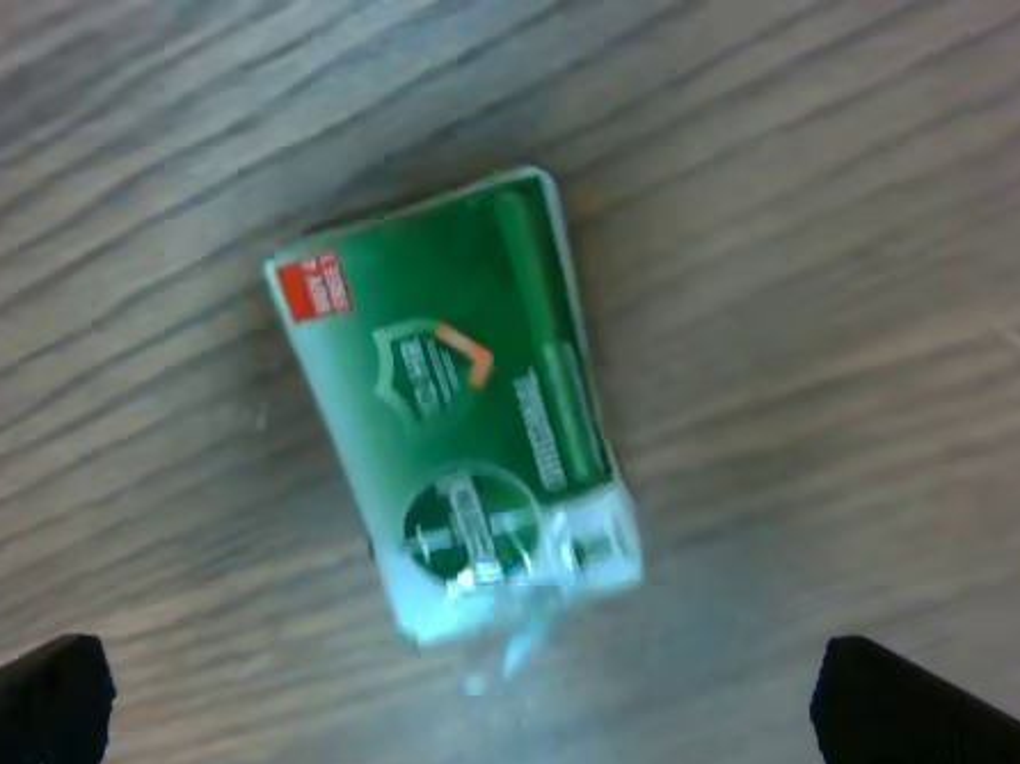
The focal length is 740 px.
The green soap packet at (424, 293) is approximately 0.052 m in width.
The true length of the green soap packet at (424, 293), not its pixel size, is 0.085 m.
The distance from the camera to the green soap packet at (424, 293) is 0.139 m.
